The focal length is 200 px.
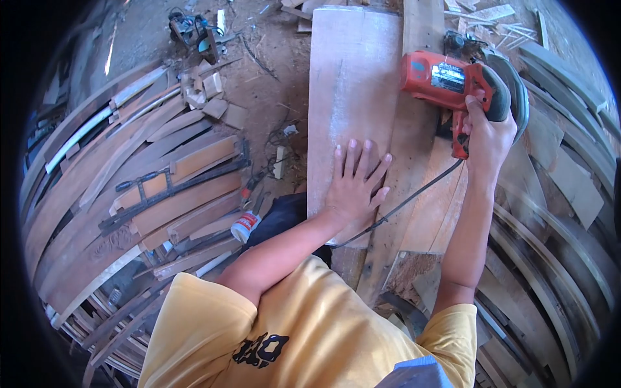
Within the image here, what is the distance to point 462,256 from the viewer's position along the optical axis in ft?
0.94

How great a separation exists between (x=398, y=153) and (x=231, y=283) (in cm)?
39.0

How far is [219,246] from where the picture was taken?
1.41 metres

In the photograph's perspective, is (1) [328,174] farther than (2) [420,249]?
No

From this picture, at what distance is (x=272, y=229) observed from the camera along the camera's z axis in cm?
57.9

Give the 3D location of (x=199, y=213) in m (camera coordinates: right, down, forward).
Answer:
(-0.787, 0.074, 1.067)

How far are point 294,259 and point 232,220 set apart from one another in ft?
4.44

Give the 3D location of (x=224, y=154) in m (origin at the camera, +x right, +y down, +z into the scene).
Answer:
(-0.630, -0.296, 1.104)

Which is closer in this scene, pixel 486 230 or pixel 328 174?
pixel 486 230

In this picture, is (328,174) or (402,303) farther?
(402,303)

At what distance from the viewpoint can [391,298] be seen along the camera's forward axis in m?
1.44

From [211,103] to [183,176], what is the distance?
49.0 cm

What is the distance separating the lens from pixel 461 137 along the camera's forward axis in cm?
27.1

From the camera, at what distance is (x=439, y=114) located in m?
0.34

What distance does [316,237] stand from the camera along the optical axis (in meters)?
0.39

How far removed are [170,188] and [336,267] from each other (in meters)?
0.96

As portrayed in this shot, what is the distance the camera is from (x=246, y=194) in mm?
1335

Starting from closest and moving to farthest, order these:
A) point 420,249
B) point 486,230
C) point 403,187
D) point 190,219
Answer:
point 486,230 < point 403,187 < point 420,249 < point 190,219

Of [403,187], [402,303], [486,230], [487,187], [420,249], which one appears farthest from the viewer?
[402,303]

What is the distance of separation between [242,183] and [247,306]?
1201 mm

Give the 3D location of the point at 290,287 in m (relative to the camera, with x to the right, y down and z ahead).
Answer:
(-0.056, 0.138, 0.298)

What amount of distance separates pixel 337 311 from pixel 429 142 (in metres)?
0.37

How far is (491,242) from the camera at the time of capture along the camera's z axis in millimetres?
699
